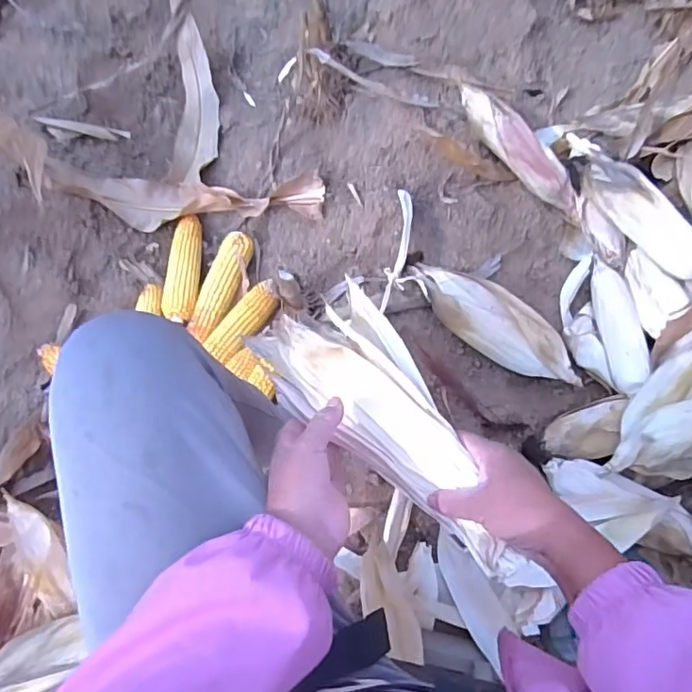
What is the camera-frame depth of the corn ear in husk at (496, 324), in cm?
84.0
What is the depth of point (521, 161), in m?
0.94
